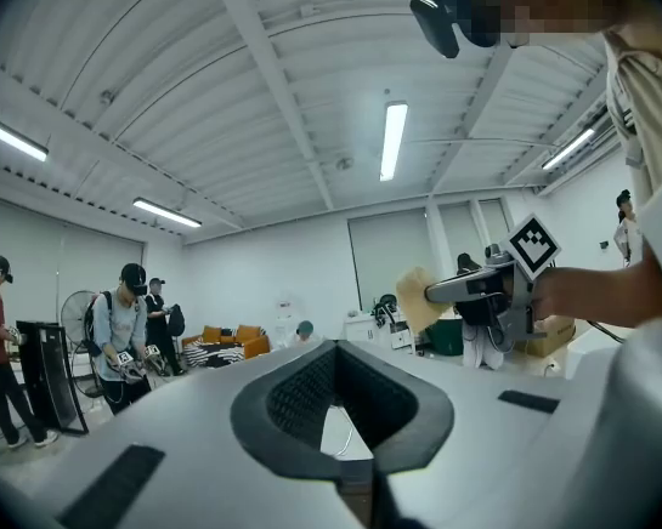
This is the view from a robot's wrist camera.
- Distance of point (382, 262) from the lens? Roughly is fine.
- 3.3 m
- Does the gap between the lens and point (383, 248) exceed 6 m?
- No
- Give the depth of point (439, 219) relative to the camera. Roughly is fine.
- 3.1 m
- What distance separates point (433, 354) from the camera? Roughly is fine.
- 2.5 m
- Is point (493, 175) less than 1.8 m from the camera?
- No
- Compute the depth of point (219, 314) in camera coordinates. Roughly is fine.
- 3.6 m
